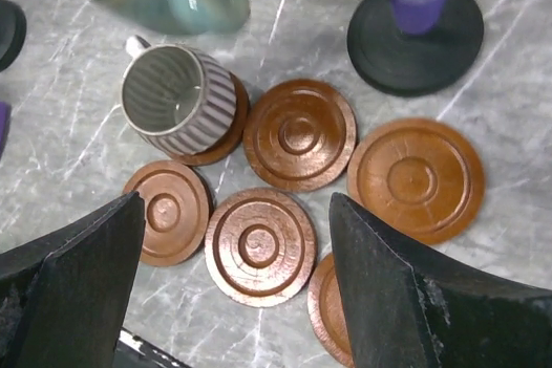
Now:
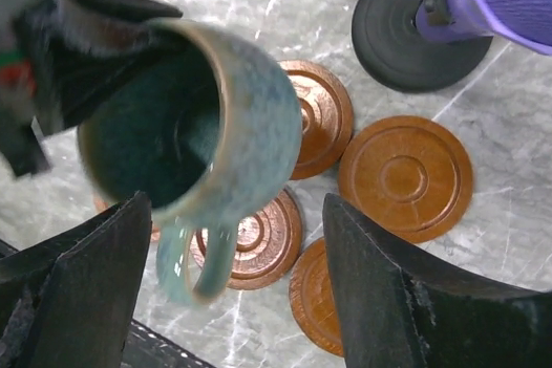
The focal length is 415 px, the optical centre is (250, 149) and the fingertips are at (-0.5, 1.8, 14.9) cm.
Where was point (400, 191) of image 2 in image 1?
[411, 193]
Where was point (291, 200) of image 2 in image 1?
[304, 213]
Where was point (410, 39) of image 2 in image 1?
[404, 46]
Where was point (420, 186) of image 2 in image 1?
[430, 186]
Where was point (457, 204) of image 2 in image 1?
[470, 201]
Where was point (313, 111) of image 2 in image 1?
[317, 124]
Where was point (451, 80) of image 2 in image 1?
[449, 80]
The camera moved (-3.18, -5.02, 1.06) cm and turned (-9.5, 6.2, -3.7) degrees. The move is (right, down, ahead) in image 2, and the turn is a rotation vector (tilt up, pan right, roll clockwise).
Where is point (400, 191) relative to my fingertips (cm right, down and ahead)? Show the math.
In image 1: (411, 193)
Lens distortion: small
Without the rotation = (411, 193) rotated by (9.5, -6.2, 3.7) degrees = (360, 132)
Parallax in y = 132 − 191 = -59 px
Pixels from centre = 132 − 149 = -17 px
Depth = (focal length × move down − pixels from centre × move ahead) ÷ parallax = (415 × (-5.02) − (-17) × 1.06) ÷ (-59) = (-2083.3 − (-18.02)) ÷ (-59) = -2065.28 ÷ (-59) = 35.0 cm
Right of the camera = (x − centre x) × depth ÷ focal length = (400 − 250) × 35.0 ÷ 415 = 12.7 cm
Down from the camera = (y − centre y) × depth ÷ focal length = (191 − 149) × 35.0 ÷ 415 = 3.5 cm
Offset = (right, down, depth) − fingertips = (12.7, 3.5, 35.0) − (-0.5, 1.8, 14.9) = (13.2, 1.7, 20.1) cm
Between the fingers? no
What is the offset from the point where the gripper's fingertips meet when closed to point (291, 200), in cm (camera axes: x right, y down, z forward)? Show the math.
In image 1: (304, 213)
Lens distortion: small
Without the rotation = (304, 213) rotated by (9.5, -6.2, 3.7) degrees = (256, 145)
Parallax in y = 145 − 200 = -55 px
Pixels from centre = 145 − 149 = -4 px
Depth = (focal length × move down − pixels from centre × move ahead) ÷ parallax = (415 × (-5.02) − (-4) × 1.06) ÷ (-55) = (-2083.3 − (-4.24)) ÷ (-55) = -2079.06 ÷ (-55) = 37.8 cm
Right of the camera = (x − centre x) × depth ÷ focal length = (291 − 250) × 37.8 ÷ 415 = 3.7 cm
Down from the camera = (y − centre y) × depth ÷ focal length = (200 − 149) × 37.8 ÷ 415 = 4.6 cm
Offset = (right, down, depth) − fingertips = (3.7, 4.6, 37.8) − (-0.5, 1.8, 14.9) = (4.2, 2.8, 22.9) cm
Between the fingers? no
